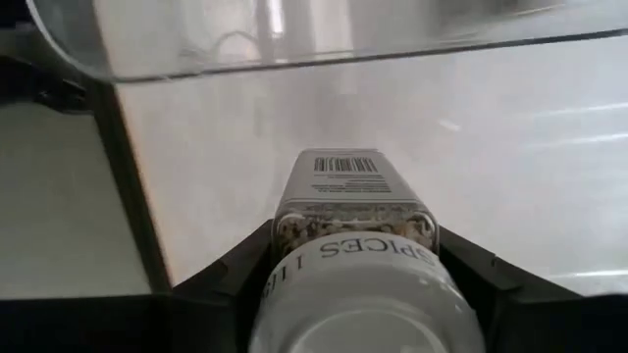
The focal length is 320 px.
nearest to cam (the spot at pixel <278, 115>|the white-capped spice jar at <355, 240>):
white-capped spice jar at <355, 240>
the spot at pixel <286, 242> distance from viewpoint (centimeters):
8
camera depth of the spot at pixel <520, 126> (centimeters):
25
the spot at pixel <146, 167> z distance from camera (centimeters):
25
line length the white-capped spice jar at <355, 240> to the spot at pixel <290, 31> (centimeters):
20
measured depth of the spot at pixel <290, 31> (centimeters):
23
